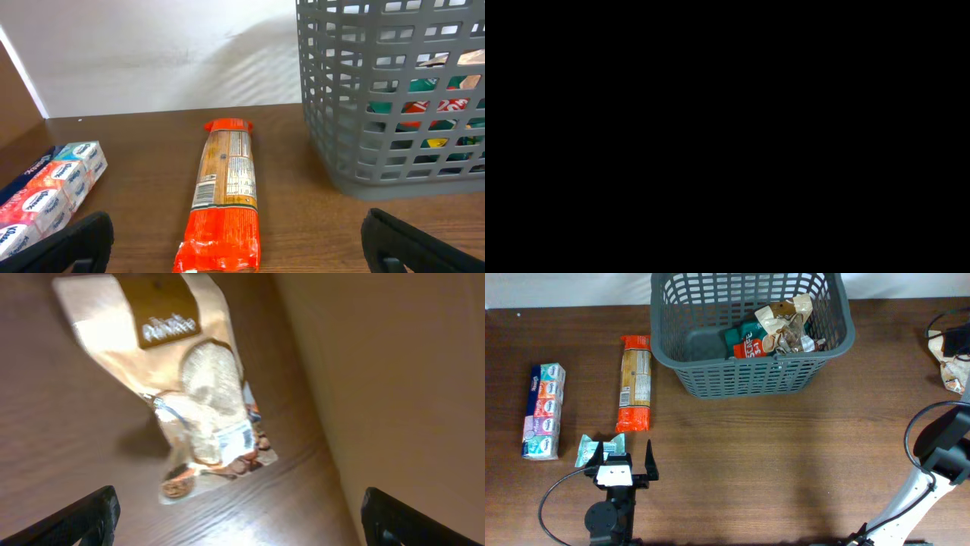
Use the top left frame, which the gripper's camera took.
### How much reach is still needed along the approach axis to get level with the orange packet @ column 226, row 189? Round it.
7in in the pointing direction.

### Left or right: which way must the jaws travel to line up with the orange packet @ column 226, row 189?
Hmm, left.

